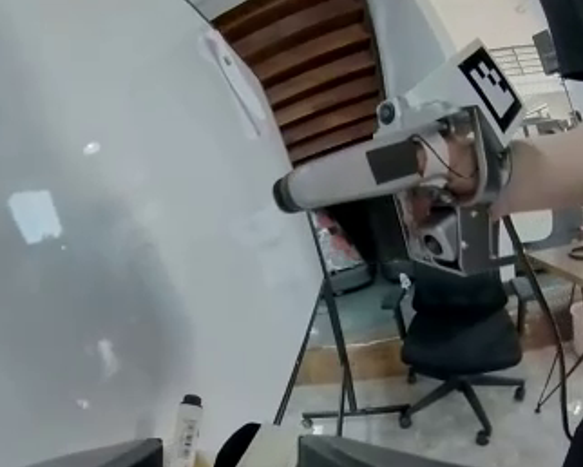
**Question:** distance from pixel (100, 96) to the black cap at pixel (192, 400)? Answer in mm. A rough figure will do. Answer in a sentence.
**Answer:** From pixel (100, 96) to the black cap at pixel (192, 400) it is 277mm.

